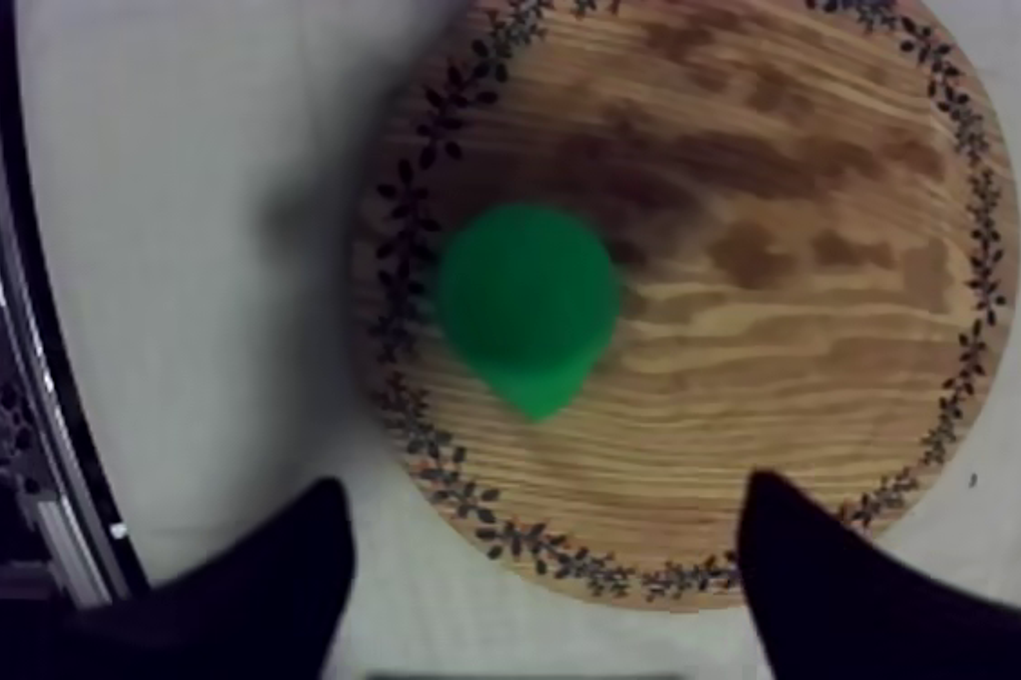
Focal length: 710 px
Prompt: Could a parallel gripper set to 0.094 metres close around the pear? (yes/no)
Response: Yes.

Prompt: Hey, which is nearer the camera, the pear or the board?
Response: pear

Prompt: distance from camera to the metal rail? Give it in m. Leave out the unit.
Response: 0.232

